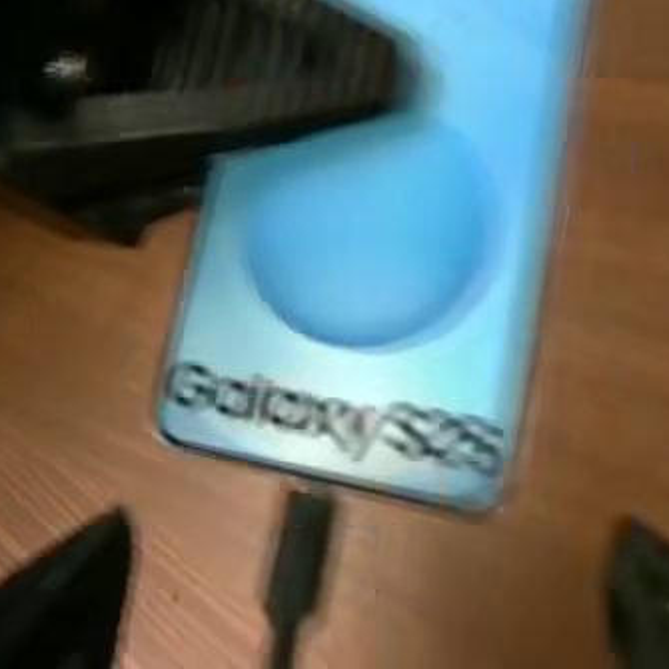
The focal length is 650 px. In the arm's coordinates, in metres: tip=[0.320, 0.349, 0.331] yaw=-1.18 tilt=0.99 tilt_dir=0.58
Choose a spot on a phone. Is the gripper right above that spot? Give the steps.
Phone: at (342, 378)
Where the gripper would land: (529, 653)
Gap right in the image: about -0.008 m
Gap up in the image: about 0.033 m
Image right, in the arm's axes = (cos(yaw), sin(yaw)) = (cos(-1.18), sin(-1.18)) = (0.381, -0.925)
Image up, in the arm's axes = (-sin(yaw), cos(yaw)) = (0.925, 0.381)
Move = gap right * image right + gap up * image up = -0.008 * (0.381, -0.925) + 0.033 * (0.925, 0.381) = (0.027, 0.020) m
Goal = tip + move = (0.320, 0.349) + (0.027, 0.020) = (0.347, 0.369) m
Length of the move = sqrt(0.027^2 + 0.020^2) = 0.034 m
Lined up (within 0.02 m)? 0.034 >= 0.02, so no
